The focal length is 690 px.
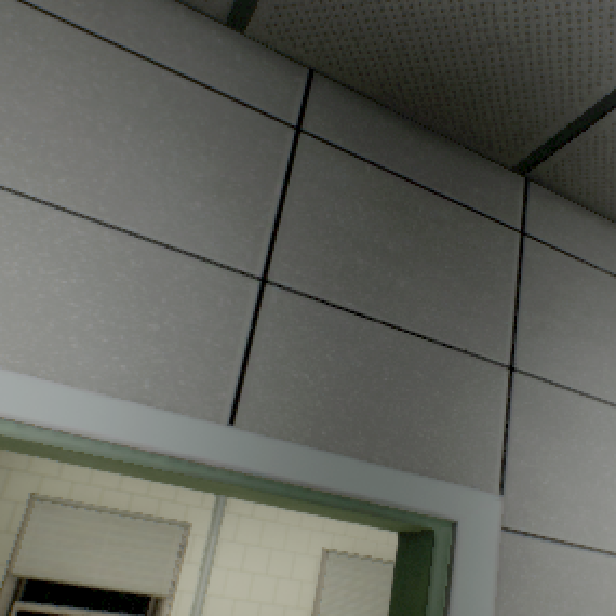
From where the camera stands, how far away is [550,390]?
210cm

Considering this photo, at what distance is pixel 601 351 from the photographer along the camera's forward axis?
225cm

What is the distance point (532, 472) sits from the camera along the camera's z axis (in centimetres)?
198

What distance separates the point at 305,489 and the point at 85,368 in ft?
1.91

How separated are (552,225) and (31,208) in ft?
5.27

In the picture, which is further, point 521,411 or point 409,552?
point 521,411

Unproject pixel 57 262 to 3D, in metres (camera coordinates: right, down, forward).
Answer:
(-0.55, -0.09, 1.66)

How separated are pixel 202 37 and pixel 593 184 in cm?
132

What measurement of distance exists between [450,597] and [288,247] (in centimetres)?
102

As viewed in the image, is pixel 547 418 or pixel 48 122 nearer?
pixel 48 122

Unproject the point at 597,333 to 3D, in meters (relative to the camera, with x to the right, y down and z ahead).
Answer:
(1.00, 0.09, 2.26)

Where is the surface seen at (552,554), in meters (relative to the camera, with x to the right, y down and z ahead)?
(0.72, 0.73, 1.91)

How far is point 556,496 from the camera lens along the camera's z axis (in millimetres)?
1985

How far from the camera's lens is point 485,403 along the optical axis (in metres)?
1.99

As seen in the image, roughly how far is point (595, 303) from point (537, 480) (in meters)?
0.70

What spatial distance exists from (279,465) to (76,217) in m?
0.75

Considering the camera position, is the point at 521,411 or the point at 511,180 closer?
the point at 521,411

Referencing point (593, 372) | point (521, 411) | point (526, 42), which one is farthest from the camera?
point (593, 372)

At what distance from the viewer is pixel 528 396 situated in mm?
2062

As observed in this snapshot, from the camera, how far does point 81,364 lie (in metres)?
1.61

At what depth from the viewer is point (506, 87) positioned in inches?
78.5

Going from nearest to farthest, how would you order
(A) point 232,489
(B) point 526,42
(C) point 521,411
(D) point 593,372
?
(A) point 232,489 → (B) point 526,42 → (C) point 521,411 → (D) point 593,372

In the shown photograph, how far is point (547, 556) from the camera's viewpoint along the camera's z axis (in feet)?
6.25
